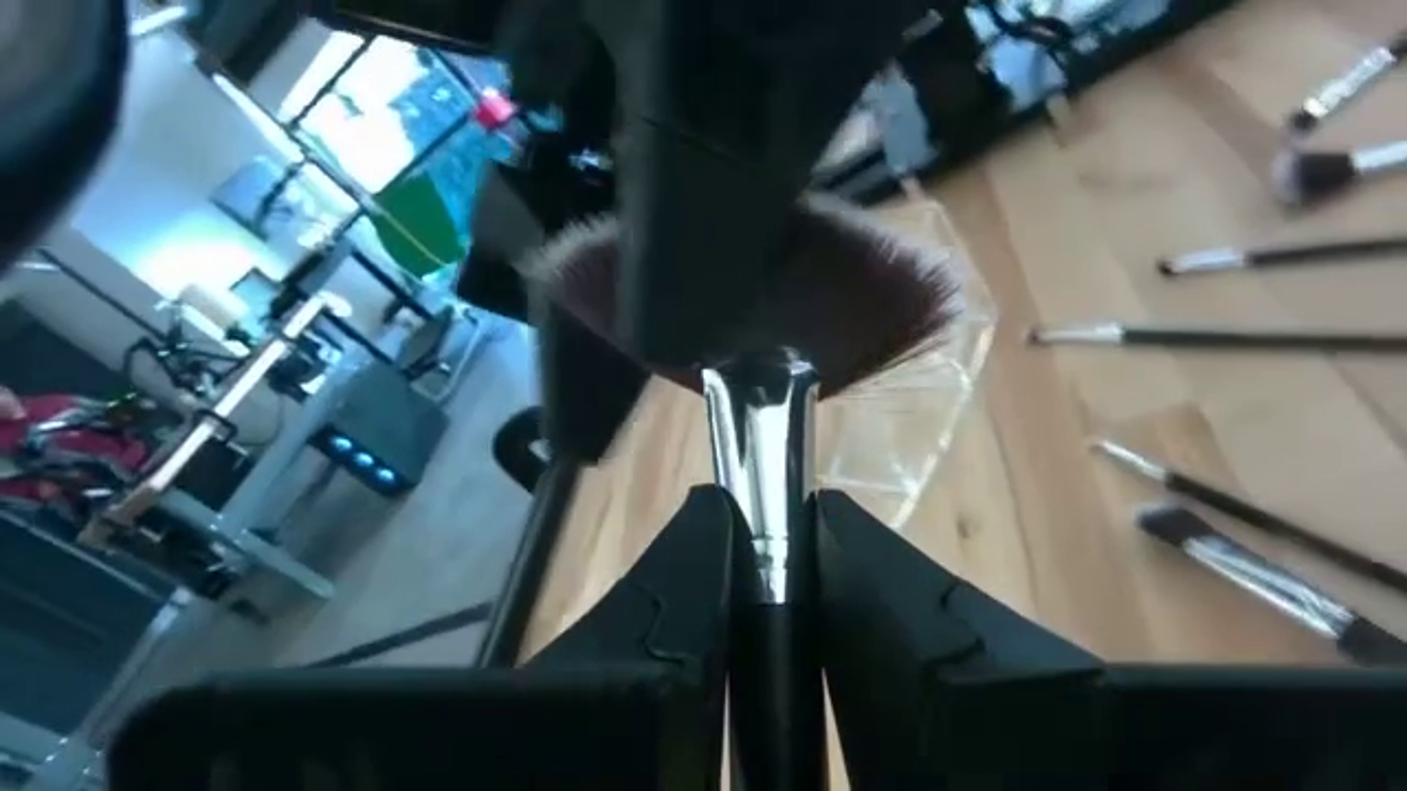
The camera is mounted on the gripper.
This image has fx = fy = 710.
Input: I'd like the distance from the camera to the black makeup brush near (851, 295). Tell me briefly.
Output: Roughly 12.2 centimetres from the viewpoint.
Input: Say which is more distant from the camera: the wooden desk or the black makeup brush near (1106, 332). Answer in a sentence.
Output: The wooden desk is the more distant one.
